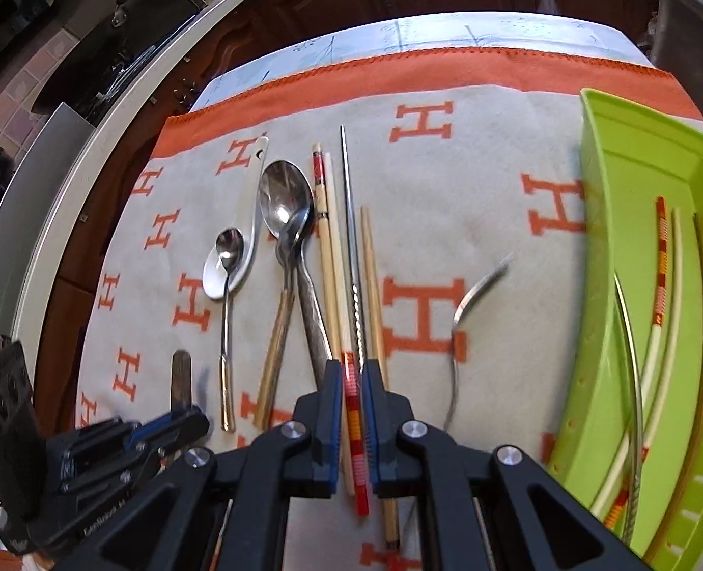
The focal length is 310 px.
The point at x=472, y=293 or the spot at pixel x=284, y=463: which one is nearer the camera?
the spot at pixel x=284, y=463

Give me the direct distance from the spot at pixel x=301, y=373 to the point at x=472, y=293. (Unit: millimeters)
104 millimeters

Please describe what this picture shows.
The picture shows a gripper over a table covered with a patterned cloth, on which spoons, chopsticks and other utensils are laid out beside a green container.

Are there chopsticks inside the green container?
Yes, there are.

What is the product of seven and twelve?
Eighty-four.

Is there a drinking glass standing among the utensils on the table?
No, there is no drinking glass among the utensils.

